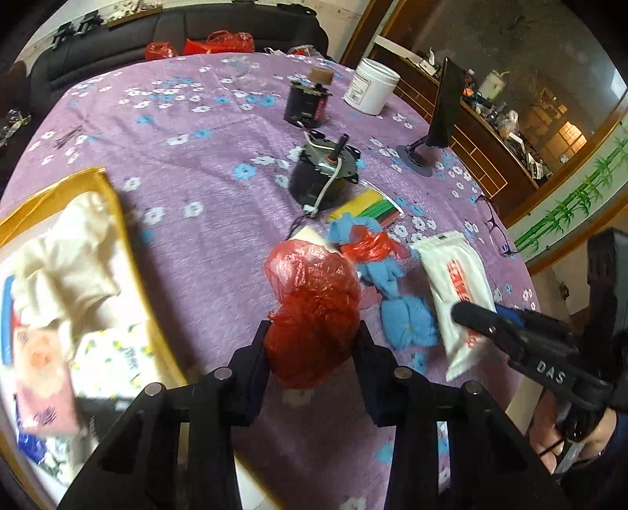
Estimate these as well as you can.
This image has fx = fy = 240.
Q: Find how much deeper the purple flowered tablecloth seen at (x=196, y=130) is than the crumpled red plastic bag seen at (x=314, y=306) in this image. (Unit: millimeters) Digits only.
A: 151
Q: Find how much deeper the white tub seen at (x=371, y=90) is than the striped colour pack seen at (x=369, y=210) in this image. (Unit: millimeters) Digits only.
A: 121
Q: Find how much deeper the dark jar seen at (x=306, y=104) is than the black motor seen at (x=326, y=177) in this image. (Unit: millimeters) Digits only.
A: 70
Q: Find how much deeper point (x=504, y=275) is than the black stand seen at (x=440, y=114) in this image. (Unit: millimeters) Digits only.
A: 49
Q: Estimate the camera's range to point (x=478, y=239). (Unit: millimeters) Digits only.
A: 346
Q: Which is further into the scene, point (x=202, y=76) or point (x=262, y=281)?
A: point (x=202, y=76)
